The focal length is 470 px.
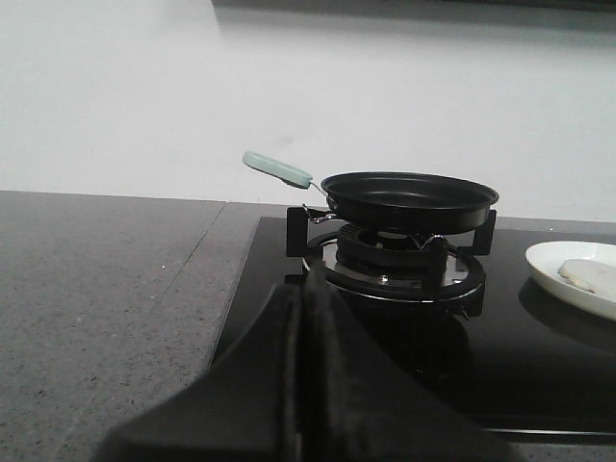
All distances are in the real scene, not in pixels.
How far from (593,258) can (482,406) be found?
31.1 cm

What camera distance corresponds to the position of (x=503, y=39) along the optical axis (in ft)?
2.250

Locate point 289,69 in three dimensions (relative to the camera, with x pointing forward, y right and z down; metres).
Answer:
(0.692, -0.029, -0.205)

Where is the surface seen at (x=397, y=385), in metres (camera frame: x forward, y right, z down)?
(0.073, 0.014, 0.027)

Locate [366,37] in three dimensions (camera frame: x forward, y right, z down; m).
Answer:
(0.681, 0.082, -0.248)

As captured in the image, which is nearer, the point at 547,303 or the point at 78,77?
the point at 547,303

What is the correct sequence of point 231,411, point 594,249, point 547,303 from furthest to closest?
point 594,249, point 547,303, point 231,411

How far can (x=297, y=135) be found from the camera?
0.719 metres

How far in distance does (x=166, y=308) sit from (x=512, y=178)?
0.578 metres

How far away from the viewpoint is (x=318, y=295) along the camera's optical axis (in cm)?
11.1

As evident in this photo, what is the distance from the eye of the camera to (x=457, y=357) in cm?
32.6

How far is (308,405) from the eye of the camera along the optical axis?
0.089 m

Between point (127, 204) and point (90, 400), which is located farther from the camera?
point (127, 204)

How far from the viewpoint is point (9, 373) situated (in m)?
0.288

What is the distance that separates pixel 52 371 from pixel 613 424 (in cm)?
33.1

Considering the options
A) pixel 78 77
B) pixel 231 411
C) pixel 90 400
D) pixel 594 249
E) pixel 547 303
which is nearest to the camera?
pixel 231 411

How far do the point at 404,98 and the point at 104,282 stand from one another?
48.8 centimetres

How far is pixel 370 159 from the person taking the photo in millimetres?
730

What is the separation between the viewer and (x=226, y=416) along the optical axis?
0.201 feet

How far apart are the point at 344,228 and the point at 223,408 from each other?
0.412 meters

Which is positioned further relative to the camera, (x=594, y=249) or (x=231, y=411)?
(x=594, y=249)

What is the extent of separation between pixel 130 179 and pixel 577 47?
69.5cm

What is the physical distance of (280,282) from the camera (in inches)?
17.30
